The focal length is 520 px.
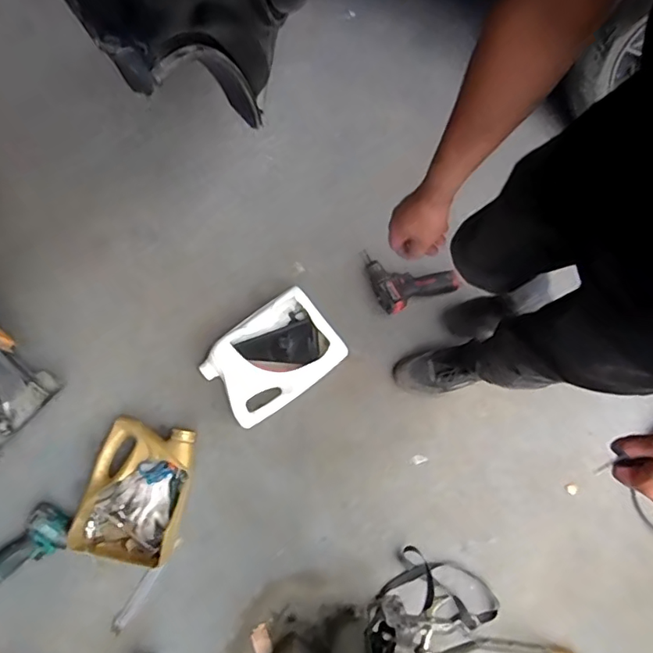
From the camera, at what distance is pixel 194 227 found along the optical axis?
1.335 metres

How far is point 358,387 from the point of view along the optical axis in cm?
126.1

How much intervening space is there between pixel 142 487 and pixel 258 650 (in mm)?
435

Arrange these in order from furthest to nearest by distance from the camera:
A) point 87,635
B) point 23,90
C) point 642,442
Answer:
point 23,90
point 87,635
point 642,442

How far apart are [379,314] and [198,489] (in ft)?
1.959

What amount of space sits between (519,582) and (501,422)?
1.176 ft

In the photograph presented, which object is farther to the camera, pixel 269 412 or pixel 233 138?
pixel 233 138

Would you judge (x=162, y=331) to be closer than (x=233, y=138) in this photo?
Yes

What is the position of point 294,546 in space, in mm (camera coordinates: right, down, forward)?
(-73, 508, 1200)

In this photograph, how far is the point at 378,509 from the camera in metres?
1.240

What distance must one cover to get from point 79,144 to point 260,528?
111.5cm

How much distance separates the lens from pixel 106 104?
4.604ft

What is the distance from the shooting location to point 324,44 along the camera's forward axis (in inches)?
58.05

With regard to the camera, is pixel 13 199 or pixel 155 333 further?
pixel 13 199

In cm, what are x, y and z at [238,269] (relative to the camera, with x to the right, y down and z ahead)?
(-22.2, -14.3, 131.5)

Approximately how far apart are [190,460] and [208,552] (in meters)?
0.214

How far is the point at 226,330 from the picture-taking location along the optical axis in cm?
125.6

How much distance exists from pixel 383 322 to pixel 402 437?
0.938 ft

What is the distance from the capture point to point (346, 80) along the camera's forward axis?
1470mm

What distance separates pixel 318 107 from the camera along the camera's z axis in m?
1.439

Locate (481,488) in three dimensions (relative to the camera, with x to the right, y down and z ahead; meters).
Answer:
(0.368, 0.385, 1.234)

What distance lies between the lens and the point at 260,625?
1153 mm

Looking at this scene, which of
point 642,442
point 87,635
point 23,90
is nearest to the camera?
point 642,442
